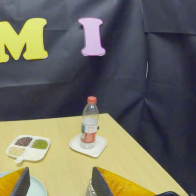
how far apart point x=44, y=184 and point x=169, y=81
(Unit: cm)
91.3 cm
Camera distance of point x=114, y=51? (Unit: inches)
38.0 in
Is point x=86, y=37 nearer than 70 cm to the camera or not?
no
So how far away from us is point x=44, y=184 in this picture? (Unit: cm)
33.6 cm
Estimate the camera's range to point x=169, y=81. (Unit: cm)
86.8 cm
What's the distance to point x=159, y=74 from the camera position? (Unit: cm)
92.6 cm
